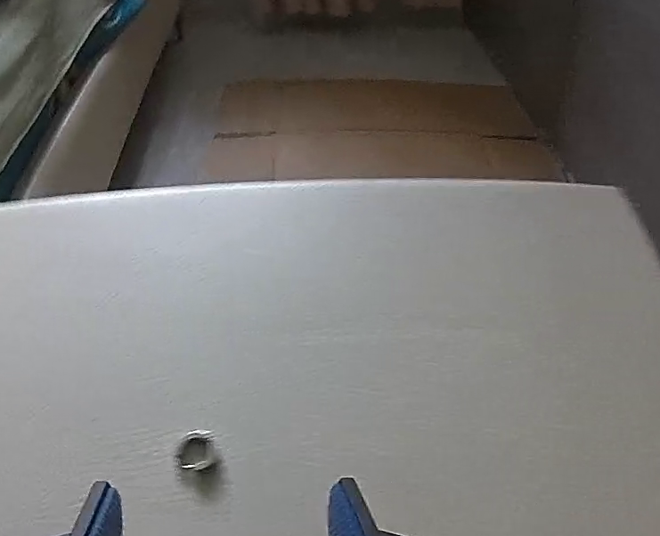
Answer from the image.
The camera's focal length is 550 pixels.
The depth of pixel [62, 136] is 635 mm.
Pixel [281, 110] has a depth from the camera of 1153 mm.
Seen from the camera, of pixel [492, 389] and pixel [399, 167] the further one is pixel [399, 167].
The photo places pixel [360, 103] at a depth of 1172 mm.
